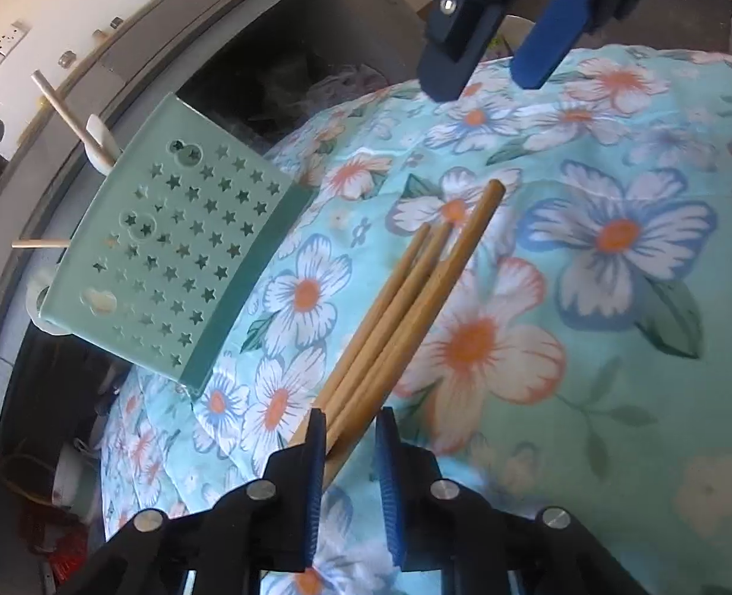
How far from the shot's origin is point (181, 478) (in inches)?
7.79

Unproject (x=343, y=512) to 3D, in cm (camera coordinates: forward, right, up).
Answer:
(11.5, -0.7, -7.7)

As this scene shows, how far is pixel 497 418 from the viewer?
0.100 metres

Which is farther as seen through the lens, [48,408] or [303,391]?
[48,408]

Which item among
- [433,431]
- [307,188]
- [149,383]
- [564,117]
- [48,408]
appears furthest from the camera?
[48,408]

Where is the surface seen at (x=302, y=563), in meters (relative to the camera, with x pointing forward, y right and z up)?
(0.060, -0.013, -0.055)

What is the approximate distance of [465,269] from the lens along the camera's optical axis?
0.463 feet

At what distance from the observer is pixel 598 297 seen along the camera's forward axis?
0.319 feet

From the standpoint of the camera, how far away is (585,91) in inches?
6.19

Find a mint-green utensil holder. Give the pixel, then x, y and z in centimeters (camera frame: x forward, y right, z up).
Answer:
(173, 266), at (22.8, -13.3, 2.4)

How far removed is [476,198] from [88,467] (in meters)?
0.840

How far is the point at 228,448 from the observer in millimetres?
183

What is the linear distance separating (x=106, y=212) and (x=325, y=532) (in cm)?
22.8

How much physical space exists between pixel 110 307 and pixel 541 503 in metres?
0.260

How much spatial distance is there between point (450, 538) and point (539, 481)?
0.035m

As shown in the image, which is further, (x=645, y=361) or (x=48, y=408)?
(x=48, y=408)

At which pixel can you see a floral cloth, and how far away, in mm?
(611, 350), 86 mm

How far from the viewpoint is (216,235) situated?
24.2cm

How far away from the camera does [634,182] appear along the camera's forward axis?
10.9 cm
